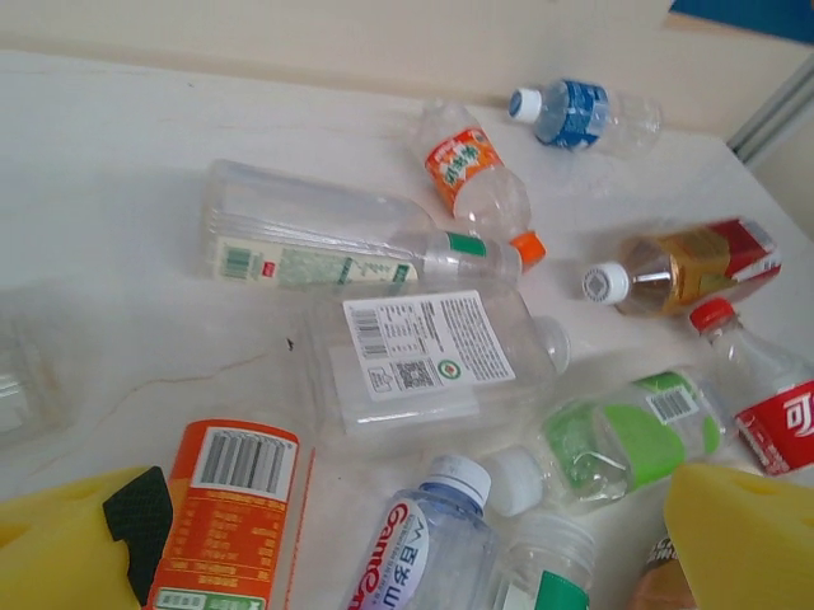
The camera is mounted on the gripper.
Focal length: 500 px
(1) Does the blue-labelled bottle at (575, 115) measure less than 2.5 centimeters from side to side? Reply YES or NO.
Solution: NO
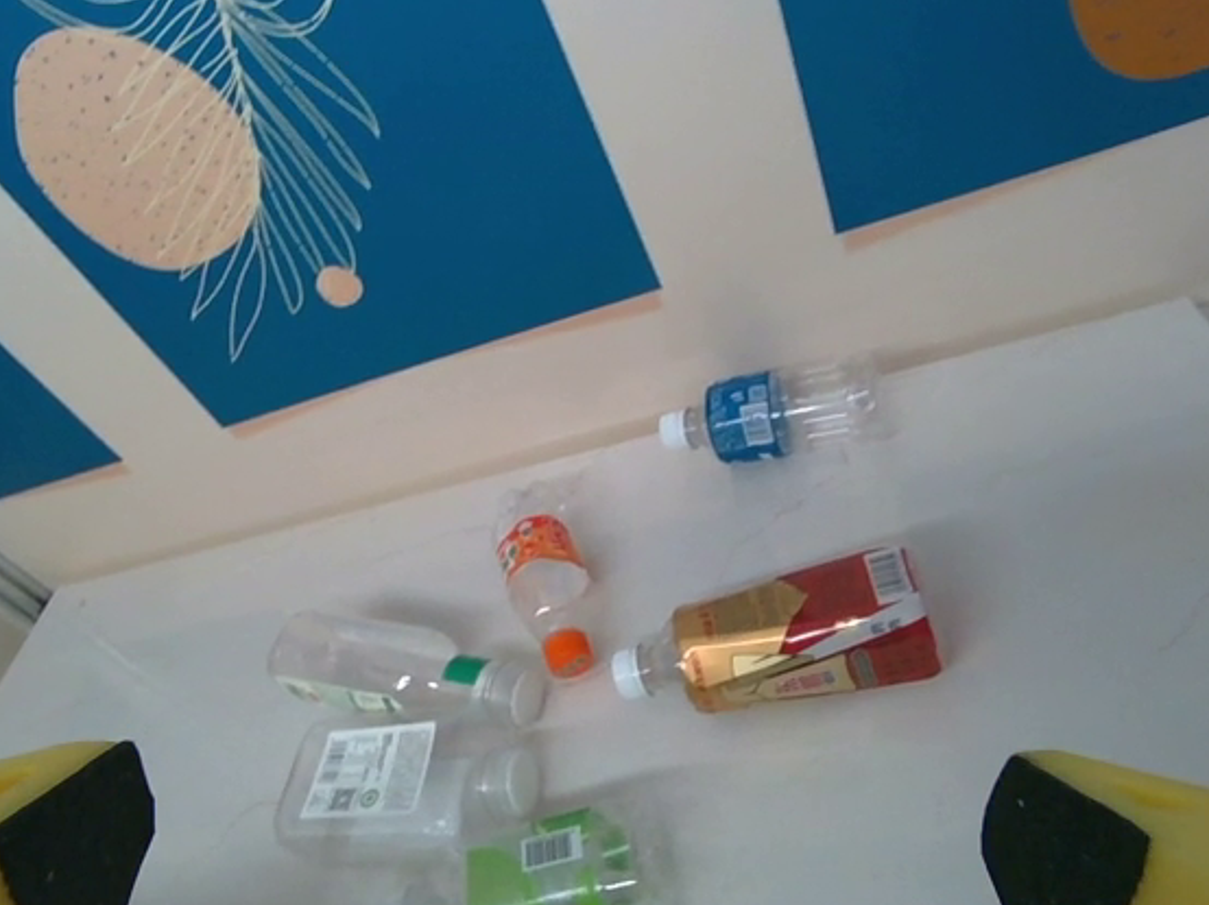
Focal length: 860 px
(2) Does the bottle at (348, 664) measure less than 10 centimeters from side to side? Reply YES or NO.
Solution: YES
